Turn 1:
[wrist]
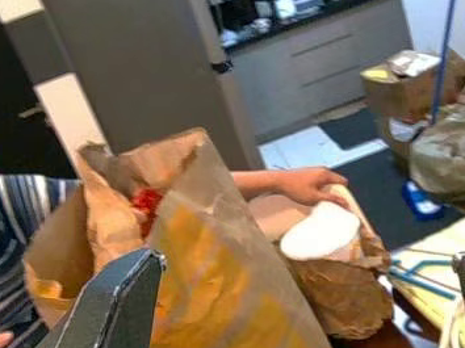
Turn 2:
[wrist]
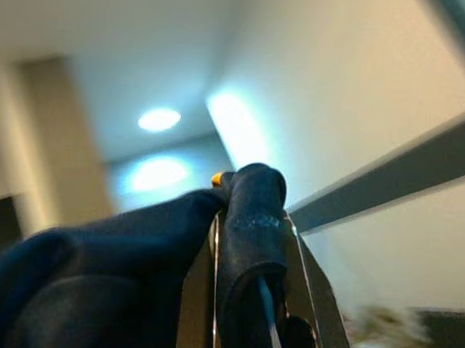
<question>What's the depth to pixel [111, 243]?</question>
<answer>Approximately 0.082 m.</answer>
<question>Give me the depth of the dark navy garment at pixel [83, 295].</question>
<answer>Approximately 0.074 m.</answer>
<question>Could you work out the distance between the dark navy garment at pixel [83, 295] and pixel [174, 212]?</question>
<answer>Approximately 0.032 m.</answer>
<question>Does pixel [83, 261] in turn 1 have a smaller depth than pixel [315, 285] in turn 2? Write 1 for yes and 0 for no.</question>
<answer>0</answer>
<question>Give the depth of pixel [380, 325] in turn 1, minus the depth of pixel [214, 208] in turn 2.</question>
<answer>0.470 m.</answer>
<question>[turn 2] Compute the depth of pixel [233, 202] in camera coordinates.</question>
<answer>Approximately 0.090 m.</answer>
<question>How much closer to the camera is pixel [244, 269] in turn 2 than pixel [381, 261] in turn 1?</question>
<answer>0.485 m.</answer>
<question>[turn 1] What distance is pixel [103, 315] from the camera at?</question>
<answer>Approximately 0.082 m.</answer>
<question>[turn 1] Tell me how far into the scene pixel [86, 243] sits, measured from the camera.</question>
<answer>Approximately 0.447 m.</answer>
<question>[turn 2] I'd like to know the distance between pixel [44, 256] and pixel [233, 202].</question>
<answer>Approximately 0.047 m.</answer>
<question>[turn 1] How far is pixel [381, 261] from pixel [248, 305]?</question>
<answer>Approximately 0.219 m.</answer>
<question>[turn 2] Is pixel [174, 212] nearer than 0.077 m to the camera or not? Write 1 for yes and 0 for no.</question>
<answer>0</answer>
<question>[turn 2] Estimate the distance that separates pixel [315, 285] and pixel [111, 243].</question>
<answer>Approximately 0.048 m.</answer>
